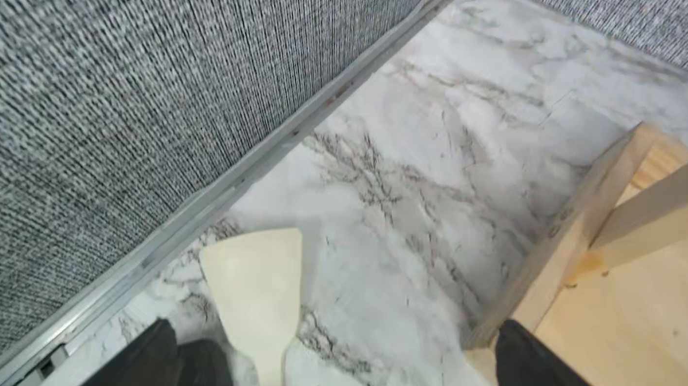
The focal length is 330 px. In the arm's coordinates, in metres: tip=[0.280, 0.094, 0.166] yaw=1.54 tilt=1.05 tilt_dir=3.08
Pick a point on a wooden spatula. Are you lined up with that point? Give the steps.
Wooden spatula: pixel (255, 281)
Where the gripper would land if lowered straight down: (320, 359)
Gap right in the image ≈ -0.044 m
Gap up in the image ≈ 0.043 m
Image right, in the arm's axes = (cos(yaw), sin(yaw)) = (cos(1.54), sin(1.54)) = (0.031, 1.000)
Image up, in the arm's axes = (-sin(yaw), cos(yaw)) = (-1.000, 0.031)
Move = gap right × image right + gap up × image up = -0.044 × (0.031, 1.000) + 0.043 × (-1.000, 0.031) = (-0.044, -0.043) m
Target = tip + move = (0.280, 0.094) + (-0.044, -0.043) = (0.236, 0.051) m
Distance to move = √((-0.044)² + (-0.043)²) = 0.062 m
Lined up (within 0.02 m)? 0.062 ≥ 0.02, so no
